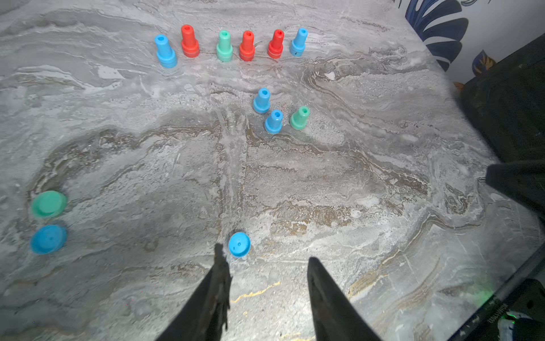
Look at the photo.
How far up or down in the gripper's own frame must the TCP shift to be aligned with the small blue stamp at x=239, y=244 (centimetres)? down by 10.0
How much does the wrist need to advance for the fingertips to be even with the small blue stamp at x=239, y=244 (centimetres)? 10.1
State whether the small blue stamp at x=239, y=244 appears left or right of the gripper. left
